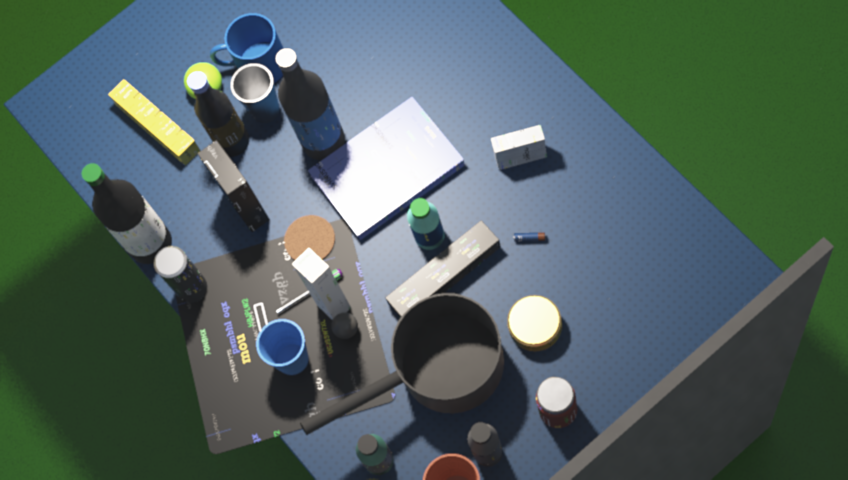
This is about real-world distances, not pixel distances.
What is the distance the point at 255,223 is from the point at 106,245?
1.10 metres

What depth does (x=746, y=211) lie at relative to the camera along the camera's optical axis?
3345 mm

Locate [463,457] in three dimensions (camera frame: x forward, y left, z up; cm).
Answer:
(226.9, -5.9, -32.6)

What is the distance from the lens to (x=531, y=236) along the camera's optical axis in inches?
96.71

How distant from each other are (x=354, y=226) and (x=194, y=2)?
0.55m

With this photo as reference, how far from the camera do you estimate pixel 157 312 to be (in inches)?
135.36

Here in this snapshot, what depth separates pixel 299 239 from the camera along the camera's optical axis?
2.52 metres

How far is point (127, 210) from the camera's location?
2361mm

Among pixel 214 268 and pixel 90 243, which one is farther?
pixel 90 243

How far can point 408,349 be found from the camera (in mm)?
2425

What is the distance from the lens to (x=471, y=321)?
242.9cm

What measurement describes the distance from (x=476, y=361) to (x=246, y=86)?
0.62 meters

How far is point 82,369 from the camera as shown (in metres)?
3.41

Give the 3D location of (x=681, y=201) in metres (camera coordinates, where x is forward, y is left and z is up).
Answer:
(2.460, -0.418, 0.063)

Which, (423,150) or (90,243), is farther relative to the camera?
(90,243)

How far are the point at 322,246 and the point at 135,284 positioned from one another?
108.7cm

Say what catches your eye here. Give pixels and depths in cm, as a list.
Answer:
- battery (529, 237): 245.7 cm
- box (321, 284): 230.6 cm

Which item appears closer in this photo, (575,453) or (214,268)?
(575,453)
